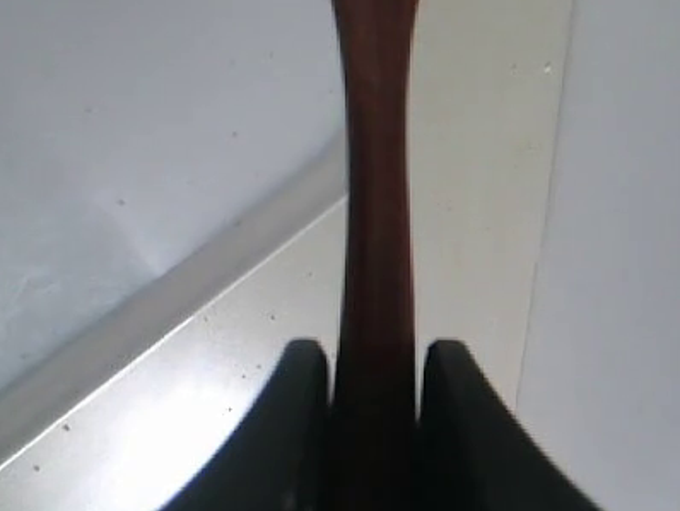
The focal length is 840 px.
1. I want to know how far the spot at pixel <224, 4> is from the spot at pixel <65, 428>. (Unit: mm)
176 millimetres
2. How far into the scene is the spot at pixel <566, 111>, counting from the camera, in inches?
About 20.0 inches from the camera.
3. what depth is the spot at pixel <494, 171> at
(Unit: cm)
49.2 centimetres from the camera.
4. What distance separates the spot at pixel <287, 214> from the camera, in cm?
I'd estimate 35.1 centimetres.
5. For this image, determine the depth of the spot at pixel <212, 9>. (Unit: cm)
About 25.4 centimetres.
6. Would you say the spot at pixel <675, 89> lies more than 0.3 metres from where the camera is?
Yes
